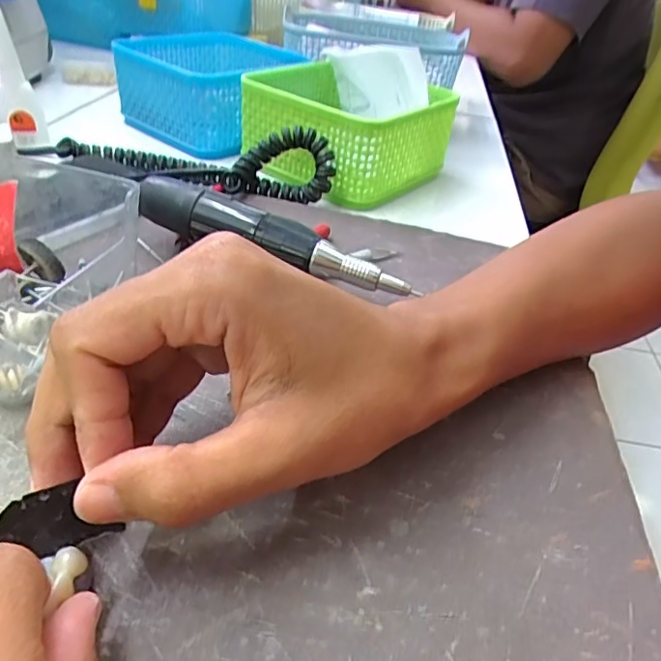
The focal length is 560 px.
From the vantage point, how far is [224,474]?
0.147 metres

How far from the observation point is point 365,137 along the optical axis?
1.214 feet

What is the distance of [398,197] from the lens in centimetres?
42.3

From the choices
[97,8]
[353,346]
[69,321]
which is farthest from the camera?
[97,8]

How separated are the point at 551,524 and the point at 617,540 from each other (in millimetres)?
23

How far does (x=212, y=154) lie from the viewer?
0.442m

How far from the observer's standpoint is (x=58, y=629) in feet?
0.440

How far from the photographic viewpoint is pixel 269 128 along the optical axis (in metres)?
0.413

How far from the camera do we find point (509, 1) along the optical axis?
33.50 inches

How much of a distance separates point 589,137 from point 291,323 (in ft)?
3.753

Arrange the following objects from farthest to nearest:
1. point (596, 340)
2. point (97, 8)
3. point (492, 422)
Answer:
point (97, 8) > point (596, 340) > point (492, 422)

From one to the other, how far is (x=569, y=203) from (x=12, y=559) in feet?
4.274

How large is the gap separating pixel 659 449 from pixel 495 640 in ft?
4.490

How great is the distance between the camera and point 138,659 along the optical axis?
0.152 m

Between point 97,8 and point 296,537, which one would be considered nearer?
point 296,537

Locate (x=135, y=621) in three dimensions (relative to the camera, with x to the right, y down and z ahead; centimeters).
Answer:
(-5.5, 8.3, 16.0)

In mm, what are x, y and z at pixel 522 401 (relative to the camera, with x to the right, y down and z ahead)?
(86, 32, 250)

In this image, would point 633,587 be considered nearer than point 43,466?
No

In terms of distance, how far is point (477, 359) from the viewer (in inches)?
7.97

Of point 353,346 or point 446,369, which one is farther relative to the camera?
point 446,369

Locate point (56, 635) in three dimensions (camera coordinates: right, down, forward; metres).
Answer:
(-0.065, 0.072, 0.133)

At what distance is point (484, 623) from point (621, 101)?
3.772 ft

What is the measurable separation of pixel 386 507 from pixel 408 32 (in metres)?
0.494
